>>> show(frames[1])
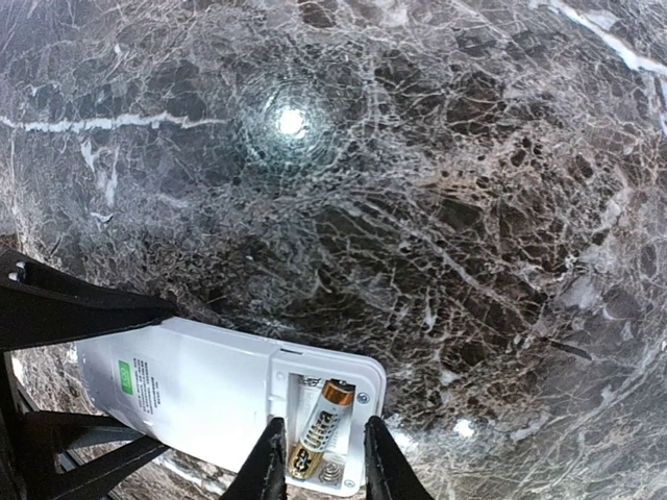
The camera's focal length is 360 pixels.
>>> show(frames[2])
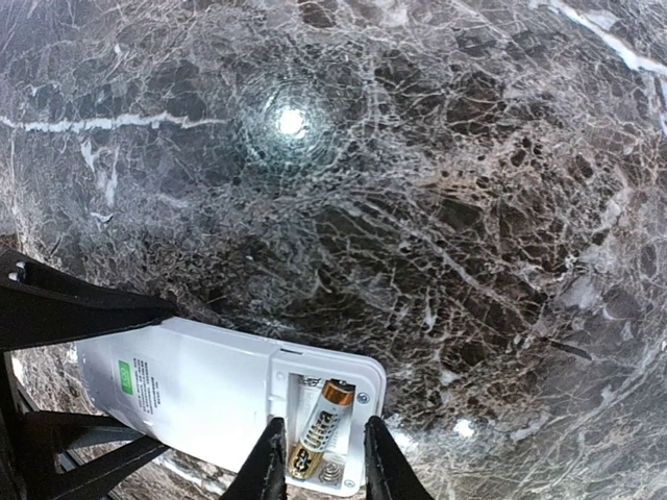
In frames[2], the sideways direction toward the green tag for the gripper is left.
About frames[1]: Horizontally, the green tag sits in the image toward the left.
